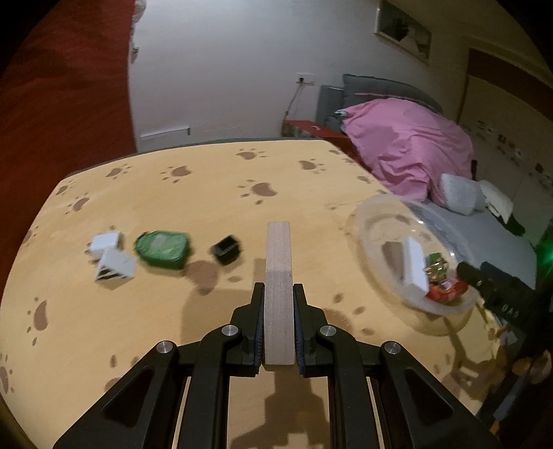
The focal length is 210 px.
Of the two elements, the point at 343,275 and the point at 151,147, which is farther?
the point at 151,147

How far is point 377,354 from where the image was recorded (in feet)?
0.218

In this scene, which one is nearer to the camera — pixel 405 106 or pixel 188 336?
pixel 188 336

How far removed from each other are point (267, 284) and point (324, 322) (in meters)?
0.038

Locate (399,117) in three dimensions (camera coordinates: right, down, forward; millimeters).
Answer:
(857, -821, 1151)

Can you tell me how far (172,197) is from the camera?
11.93 inches

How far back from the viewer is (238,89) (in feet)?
4.400

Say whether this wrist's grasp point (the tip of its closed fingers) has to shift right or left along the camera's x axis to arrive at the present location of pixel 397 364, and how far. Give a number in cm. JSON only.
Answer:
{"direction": "right", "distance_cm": 4.2}

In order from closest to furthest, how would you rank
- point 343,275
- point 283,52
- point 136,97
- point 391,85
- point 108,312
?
point 108,312
point 343,275
point 136,97
point 283,52
point 391,85

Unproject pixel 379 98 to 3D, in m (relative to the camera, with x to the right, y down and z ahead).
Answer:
(0.911, -1.212, 1.457)

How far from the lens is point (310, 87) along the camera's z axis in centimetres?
148.9

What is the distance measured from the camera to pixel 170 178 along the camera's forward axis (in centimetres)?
34.4

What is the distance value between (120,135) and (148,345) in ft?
4.228

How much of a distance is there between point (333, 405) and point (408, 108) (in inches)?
72.19

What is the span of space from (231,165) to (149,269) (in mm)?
260

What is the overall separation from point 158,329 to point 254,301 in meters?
0.130

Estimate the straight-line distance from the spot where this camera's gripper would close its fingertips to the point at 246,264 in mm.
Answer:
109

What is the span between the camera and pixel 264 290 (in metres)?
0.108

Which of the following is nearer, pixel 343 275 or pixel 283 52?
pixel 343 275

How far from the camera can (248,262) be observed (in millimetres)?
236

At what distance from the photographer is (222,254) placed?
214 mm

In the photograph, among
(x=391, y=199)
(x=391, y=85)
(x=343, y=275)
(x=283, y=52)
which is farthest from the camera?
(x=391, y=85)

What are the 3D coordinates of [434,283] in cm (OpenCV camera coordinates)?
(19.3, 6.0, 20.7)

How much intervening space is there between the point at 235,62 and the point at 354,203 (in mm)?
1541

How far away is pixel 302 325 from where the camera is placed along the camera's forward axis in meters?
0.083

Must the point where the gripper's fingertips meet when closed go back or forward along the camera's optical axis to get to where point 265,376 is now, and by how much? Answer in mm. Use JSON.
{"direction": "forward", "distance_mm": 19}

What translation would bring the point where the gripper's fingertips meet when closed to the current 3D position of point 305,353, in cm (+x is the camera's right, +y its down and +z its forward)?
(1.1, 0.9, -6.0)
